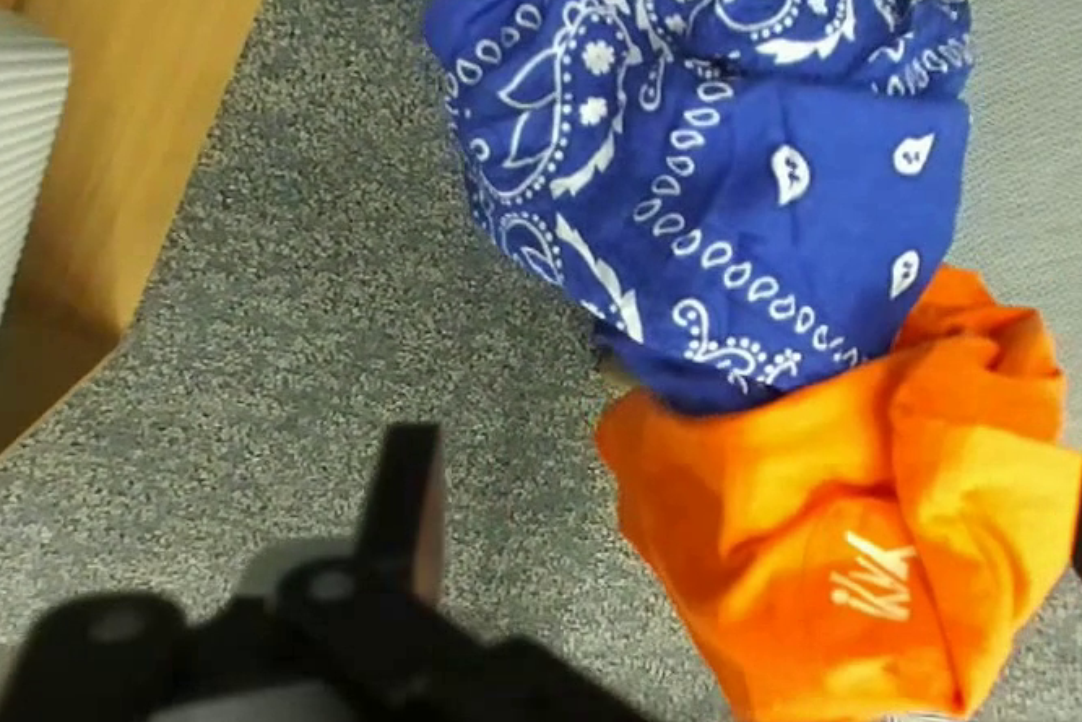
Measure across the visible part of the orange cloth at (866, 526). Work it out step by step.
Actual span ≈ 15.4 cm
Endpoints: (675, 602), (1063, 448)
Span in pixels = √((1063 − 675)² + (602 − 448)²) = 417 px
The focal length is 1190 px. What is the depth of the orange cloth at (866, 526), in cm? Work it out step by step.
Depth = focal length × actual span ÷ span in pixels = 1190 × 15.4 ÷ 417 = 43.9 cm
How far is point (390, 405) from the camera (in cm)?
124.7
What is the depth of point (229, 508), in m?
1.253
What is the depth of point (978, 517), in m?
0.381
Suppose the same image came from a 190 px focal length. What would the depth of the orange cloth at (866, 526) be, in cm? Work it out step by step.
Depth = focal length × actual span ÷ span in pixels = 190 × 15.4 ÷ 417 = 7.0 cm
